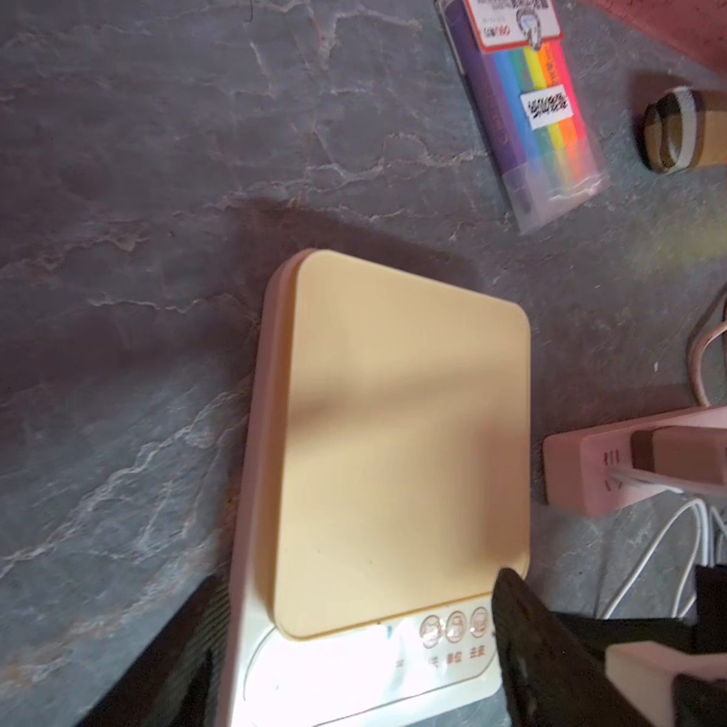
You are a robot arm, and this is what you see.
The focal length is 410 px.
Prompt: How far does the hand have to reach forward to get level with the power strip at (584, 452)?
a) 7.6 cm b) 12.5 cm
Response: b)

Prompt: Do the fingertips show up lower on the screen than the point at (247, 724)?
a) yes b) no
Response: b)

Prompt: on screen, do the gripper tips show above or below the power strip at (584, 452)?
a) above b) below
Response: b)

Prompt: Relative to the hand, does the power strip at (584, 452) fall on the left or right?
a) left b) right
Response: b)

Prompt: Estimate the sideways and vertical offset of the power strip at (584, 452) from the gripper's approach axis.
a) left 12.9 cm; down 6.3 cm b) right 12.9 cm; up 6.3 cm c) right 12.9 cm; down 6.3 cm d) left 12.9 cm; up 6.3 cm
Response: c)

